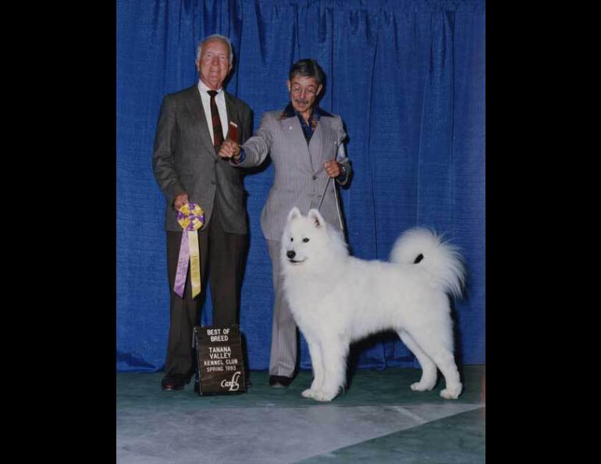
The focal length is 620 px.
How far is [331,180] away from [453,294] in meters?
1.63

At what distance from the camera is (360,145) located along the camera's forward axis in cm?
517

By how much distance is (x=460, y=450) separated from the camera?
3076mm

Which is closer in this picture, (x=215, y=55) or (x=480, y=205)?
(x=215, y=55)

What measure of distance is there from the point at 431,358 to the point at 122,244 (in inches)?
97.5

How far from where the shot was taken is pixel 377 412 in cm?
378

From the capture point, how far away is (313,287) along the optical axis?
4000mm

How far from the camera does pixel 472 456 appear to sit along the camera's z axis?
2.99 m

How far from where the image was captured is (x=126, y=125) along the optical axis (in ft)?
15.8

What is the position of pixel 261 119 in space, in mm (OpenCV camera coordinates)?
(-274, -799, 4422)

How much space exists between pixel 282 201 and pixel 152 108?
1.37 m

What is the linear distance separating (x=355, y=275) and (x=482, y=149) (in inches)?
76.0

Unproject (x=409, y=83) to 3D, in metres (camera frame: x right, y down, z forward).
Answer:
(0.91, -1.23, 5.20)

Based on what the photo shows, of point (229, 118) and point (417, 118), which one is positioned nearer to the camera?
point (229, 118)

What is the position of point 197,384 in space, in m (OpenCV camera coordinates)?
(-0.68, 1.01, 4.12)

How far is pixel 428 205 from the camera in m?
5.23

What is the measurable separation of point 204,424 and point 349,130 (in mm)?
2714

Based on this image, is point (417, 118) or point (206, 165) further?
point (417, 118)

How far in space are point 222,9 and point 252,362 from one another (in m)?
2.83

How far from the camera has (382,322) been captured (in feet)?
13.7

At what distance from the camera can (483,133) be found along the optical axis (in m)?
5.25
